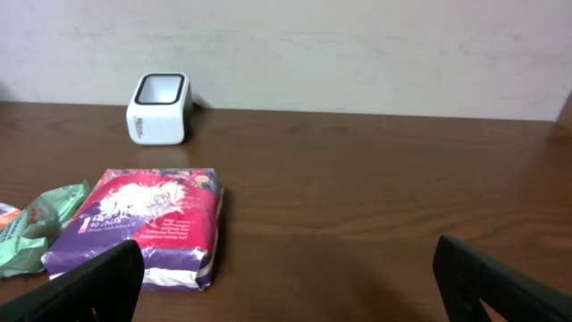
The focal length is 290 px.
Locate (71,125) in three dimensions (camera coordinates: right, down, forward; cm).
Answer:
(-39.3, -6.3, 53.5)

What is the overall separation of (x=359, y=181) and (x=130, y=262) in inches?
14.02

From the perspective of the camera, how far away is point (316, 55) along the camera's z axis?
21.48 inches

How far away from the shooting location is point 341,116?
596 millimetres

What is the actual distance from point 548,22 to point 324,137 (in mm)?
437

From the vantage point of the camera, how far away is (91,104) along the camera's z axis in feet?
2.019

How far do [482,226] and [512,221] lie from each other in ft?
0.144

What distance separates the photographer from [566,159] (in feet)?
1.547

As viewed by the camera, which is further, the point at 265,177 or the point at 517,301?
the point at 265,177

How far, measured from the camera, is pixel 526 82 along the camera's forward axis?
560mm

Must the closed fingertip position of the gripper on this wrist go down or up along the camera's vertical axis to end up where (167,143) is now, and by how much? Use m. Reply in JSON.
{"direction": "up", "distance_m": 0.061}

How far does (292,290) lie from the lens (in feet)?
0.856

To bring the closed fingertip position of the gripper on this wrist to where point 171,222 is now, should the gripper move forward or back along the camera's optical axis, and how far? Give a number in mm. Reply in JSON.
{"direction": "forward", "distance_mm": 155}

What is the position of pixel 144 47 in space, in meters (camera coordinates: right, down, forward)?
(-0.264, -0.212, 0.547)

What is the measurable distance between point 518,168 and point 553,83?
0.254 m

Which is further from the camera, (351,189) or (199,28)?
(199,28)

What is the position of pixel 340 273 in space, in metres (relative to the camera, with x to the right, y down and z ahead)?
(0.054, 0.109, 0.278)

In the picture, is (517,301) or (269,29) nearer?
(517,301)

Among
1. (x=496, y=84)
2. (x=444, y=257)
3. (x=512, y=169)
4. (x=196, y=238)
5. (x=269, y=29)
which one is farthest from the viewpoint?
(x=496, y=84)

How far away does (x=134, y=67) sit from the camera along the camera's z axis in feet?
1.863

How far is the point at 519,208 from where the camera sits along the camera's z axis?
0.365m

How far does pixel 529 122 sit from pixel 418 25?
0.328 metres

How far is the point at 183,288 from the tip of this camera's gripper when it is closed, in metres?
0.191

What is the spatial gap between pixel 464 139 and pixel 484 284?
53.5 cm

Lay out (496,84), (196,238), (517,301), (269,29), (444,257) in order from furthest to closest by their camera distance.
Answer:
(496,84), (269,29), (196,238), (444,257), (517,301)

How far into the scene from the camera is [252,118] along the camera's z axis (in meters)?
0.578

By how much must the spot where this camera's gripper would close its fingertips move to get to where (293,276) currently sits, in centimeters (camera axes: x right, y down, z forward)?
(1.0, 7.5, 17.8)
